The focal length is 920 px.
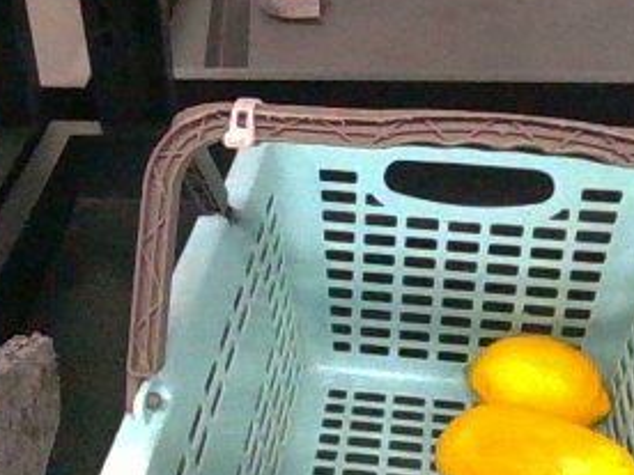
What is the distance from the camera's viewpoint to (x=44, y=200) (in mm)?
794

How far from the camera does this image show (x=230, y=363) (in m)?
0.495

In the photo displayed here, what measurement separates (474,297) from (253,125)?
31.2 cm

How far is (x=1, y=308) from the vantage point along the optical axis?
690mm

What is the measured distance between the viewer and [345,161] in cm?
59.7

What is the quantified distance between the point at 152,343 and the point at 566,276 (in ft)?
1.084

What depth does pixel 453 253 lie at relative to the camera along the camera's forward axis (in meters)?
0.624

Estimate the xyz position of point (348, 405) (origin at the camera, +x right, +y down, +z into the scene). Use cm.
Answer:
(2.2, 11.6, 65.4)

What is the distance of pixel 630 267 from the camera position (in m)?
0.603

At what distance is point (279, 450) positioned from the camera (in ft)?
1.932

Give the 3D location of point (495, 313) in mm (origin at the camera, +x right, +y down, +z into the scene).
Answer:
(124, 52, 644)

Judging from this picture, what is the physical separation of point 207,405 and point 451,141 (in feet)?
0.603

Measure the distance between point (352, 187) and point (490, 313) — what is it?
0.135 meters

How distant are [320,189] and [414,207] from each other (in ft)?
0.209

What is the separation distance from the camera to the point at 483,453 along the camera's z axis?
0.567 metres

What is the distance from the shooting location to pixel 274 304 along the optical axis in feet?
1.935

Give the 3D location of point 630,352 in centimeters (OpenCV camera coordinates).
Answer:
(20.6, 7.5, 60.7)

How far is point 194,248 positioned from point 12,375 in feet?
1.249
